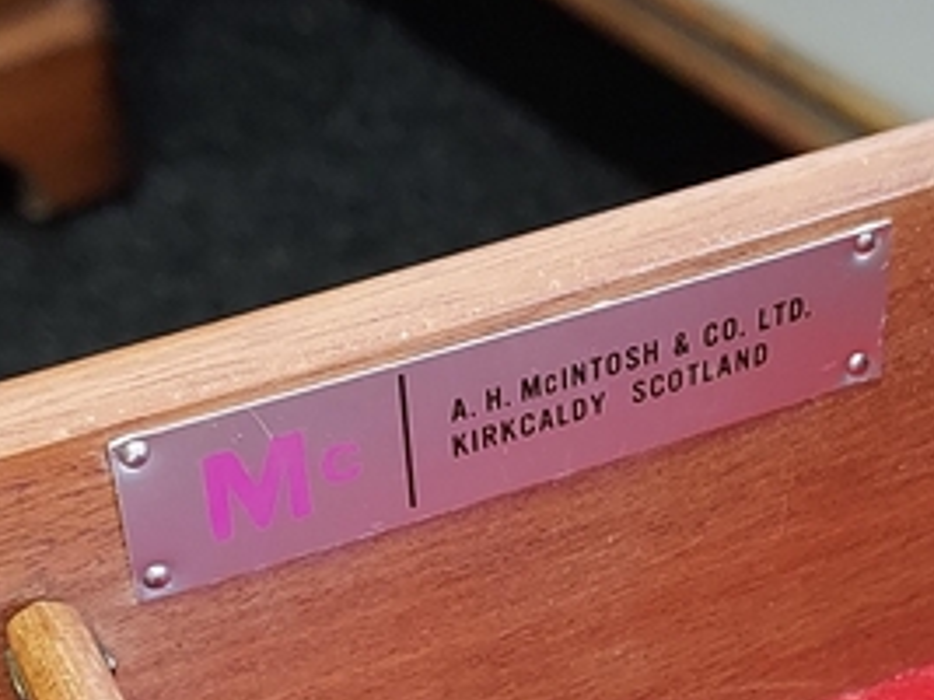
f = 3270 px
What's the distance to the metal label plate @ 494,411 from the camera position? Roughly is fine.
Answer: approx. 28 cm
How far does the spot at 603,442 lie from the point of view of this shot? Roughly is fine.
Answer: approx. 29 cm
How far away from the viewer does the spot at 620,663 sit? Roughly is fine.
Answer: approx. 31 cm
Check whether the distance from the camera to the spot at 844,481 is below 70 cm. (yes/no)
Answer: yes
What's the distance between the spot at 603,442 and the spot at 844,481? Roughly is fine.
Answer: approx. 3 cm
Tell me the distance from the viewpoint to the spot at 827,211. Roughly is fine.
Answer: approx. 29 cm
